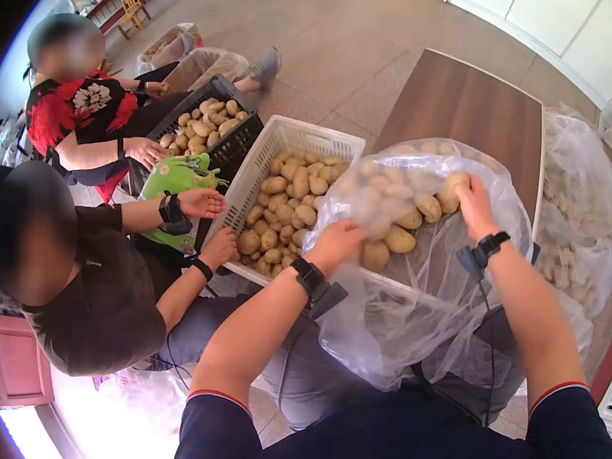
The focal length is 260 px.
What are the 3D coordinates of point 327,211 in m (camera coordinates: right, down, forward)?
(0.046, -0.039, 0.571)

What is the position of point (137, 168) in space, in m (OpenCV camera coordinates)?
(-0.662, -0.231, 0.840)

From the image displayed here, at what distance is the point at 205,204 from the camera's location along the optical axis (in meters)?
0.662

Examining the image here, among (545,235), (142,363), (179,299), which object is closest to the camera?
(179,299)

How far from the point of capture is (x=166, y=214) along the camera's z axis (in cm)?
59.7

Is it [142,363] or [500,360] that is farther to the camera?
[142,363]

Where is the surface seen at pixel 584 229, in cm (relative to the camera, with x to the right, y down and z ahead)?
(110.6, -1.6, 60.6)

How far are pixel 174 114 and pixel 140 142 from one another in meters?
0.214

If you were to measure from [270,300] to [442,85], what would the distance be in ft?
2.828

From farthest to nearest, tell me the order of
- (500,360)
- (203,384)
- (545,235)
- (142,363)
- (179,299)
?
(545,235) → (142,363) → (179,299) → (500,360) → (203,384)

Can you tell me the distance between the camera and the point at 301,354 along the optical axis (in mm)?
434

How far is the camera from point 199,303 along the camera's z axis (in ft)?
1.830

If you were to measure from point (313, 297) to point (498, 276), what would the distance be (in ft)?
1.005

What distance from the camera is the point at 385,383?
0.405 m

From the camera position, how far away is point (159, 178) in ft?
2.054

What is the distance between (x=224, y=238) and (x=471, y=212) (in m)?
0.575

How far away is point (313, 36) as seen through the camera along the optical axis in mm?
1328

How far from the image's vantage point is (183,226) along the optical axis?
59.3 cm

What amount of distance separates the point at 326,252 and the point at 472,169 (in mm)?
357

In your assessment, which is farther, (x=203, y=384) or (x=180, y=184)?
(x=180, y=184)

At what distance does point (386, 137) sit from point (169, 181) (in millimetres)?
618

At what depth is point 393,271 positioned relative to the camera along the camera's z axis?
0.597 metres

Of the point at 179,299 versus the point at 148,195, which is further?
the point at 148,195
